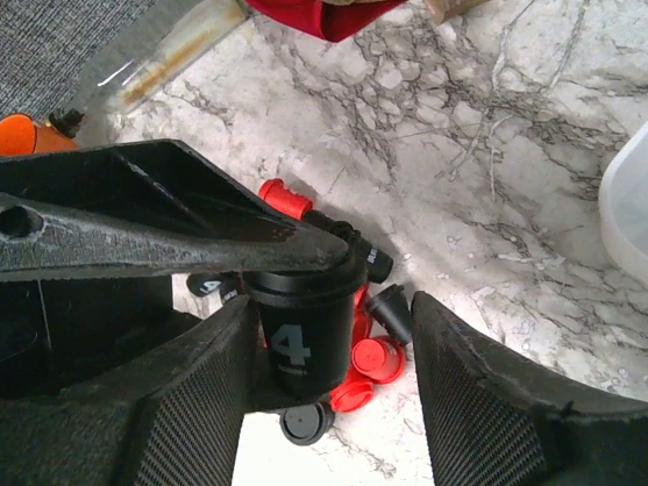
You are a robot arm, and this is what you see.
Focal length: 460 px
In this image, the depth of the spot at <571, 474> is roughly 54 mm.
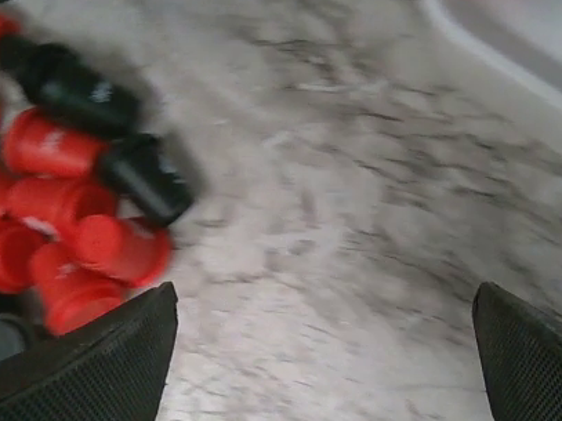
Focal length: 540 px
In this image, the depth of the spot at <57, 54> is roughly 291 mm.
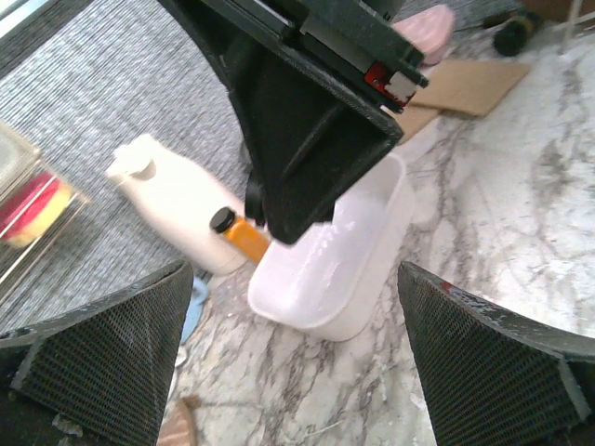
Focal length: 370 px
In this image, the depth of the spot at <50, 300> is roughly 570 mm.
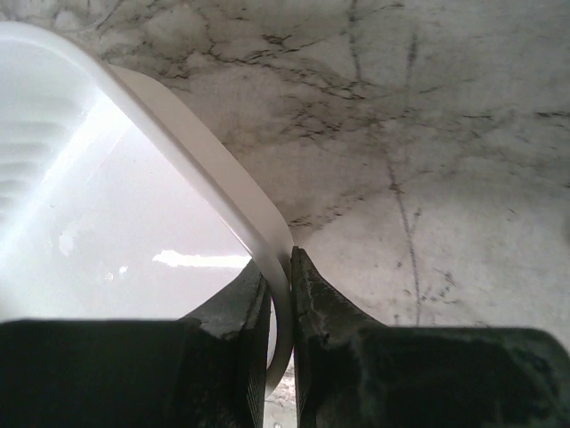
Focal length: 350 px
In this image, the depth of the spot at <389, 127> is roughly 187 mm.
